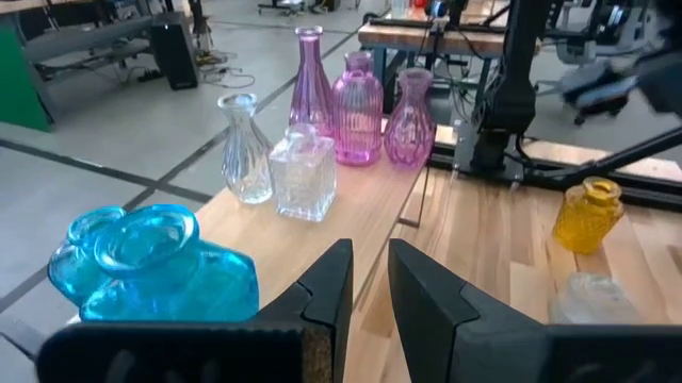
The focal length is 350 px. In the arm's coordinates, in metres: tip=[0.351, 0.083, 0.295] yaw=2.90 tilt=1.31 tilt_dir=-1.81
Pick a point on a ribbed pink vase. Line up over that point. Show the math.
Ribbed pink vase: pixel (356, 88)
Spot straight below the gripper: below the picture
Error right in the picture ≈ 0.002 m
Error up in the picture ≈ 0.299 m
Picture right, in the arm's axes = (cos(yaw), sin(yaw)) = (cos(2.90), sin(2.90)) = (-0.971, 0.239)
Picture up, in the arm's axes = (-sin(yaw), cos(yaw)) = (-0.239, -0.971)
Move = error right × picture right + error up × picture up = 0.002 × (-0.971, 0.239) + 0.299 × (-0.239, -0.971) = (-0.073, -0.290) m
Goal = tip + move = (0.351, 0.083) + (-0.073, -0.290) = (0.278, -0.207) m
Length of the move = √((-0.073)² + (-0.290)²) = 0.299 m
Lined up to begin with (within 0.02 m)? 0.299 ≥ 0.02, so no
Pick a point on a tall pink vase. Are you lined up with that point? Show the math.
Tall pink vase: pixel (410, 127)
Spot straight below the gripper: below the picture
Error right in the picture ≈ 0.064 m
Error up in the picture ≈ 0.289 m
Picture right, in the arm's axes = (cos(yaw), sin(yaw)) = (cos(2.90), sin(2.90)) = (-0.971, 0.239)
Picture up, in the arm's axes = (-sin(yaw), cos(yaw)) = (-0.239, -0.971)
Move = error right × picture right + error up × picture up = 0.064 × (-0.971, 0.239) + 0.289 × (-0.239, -0.971) = (-0.131, -0.265) m
Goal = tip + move = (0.351, 0.083) + (-0.131, -0.265) = (0.220, -0.182) m
Length of the move = √((-0.131)² + (-0.265)²) = 0.296 m
Lined up (within 0.02 m)? 0.296 ≥ 0.02, so no
